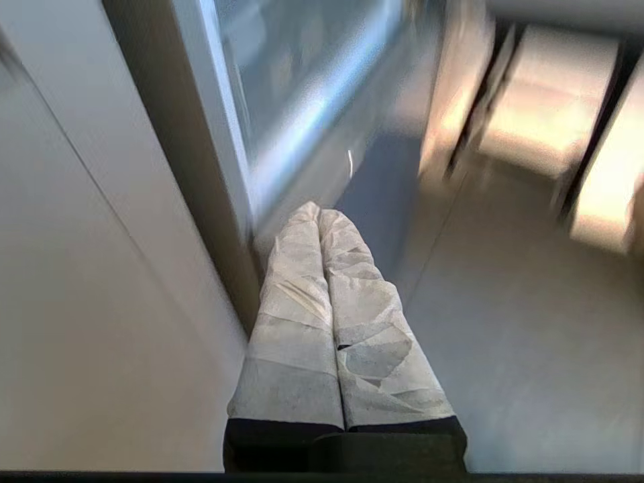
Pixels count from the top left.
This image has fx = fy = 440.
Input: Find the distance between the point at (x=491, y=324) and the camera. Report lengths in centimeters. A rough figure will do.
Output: 126
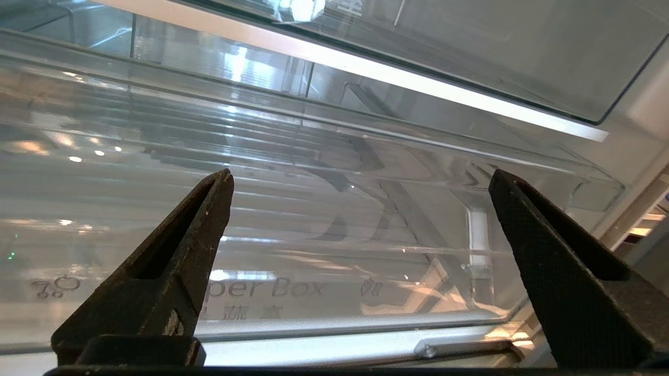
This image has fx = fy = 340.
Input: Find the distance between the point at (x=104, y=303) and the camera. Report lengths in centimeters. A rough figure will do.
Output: 7
